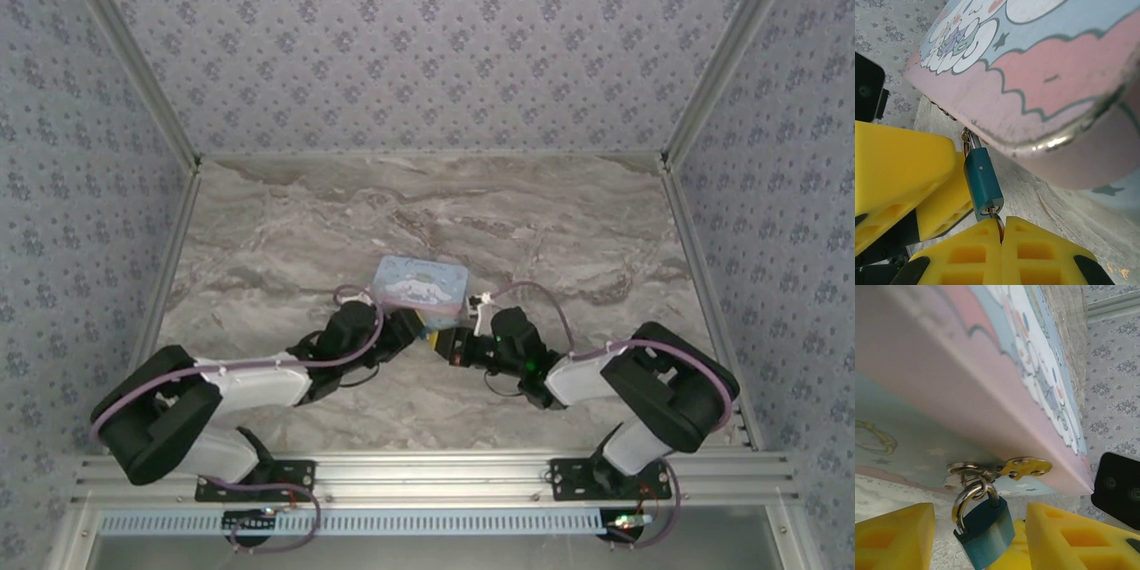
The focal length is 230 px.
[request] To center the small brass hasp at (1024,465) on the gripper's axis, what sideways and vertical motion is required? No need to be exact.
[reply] right 16 mm, up 22 mm
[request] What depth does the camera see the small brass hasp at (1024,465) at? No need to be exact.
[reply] 86 mm
